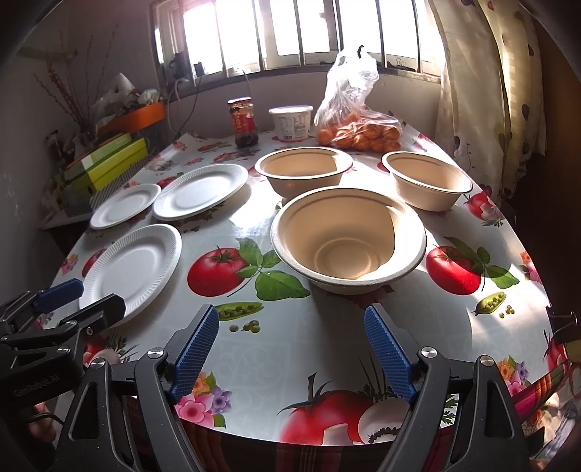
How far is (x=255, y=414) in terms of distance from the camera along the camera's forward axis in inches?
4.56

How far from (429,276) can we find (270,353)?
159 millimetres

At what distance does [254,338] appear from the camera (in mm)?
163

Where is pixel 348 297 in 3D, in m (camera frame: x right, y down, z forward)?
(0.049, 0.042, 0.182)

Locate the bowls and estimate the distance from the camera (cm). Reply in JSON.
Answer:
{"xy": [348, 239], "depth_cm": 23.1}

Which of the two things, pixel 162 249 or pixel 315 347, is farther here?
pixel 162 249

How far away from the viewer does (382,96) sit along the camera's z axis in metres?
0.58

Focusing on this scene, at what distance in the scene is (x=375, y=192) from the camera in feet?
0.70

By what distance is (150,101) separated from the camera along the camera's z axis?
573 millimetres

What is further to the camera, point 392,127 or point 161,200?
point 392,127

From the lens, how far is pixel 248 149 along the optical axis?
53.2 cm

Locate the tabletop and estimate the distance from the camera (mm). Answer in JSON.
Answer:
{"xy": [326, 344], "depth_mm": 153}

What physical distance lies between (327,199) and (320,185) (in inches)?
1.36

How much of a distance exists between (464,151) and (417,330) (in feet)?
1.78

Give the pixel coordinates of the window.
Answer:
(290, 32)

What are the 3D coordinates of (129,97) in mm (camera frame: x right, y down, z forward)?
(-628, -582, 551)

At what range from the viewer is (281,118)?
499mm

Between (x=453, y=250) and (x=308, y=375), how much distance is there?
0.20 m

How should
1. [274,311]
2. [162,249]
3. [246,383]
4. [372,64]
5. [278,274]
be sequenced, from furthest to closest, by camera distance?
[372,64] → [162,249] → [278,274] → [274,311] → [246,383]

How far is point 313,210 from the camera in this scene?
0.23 metres
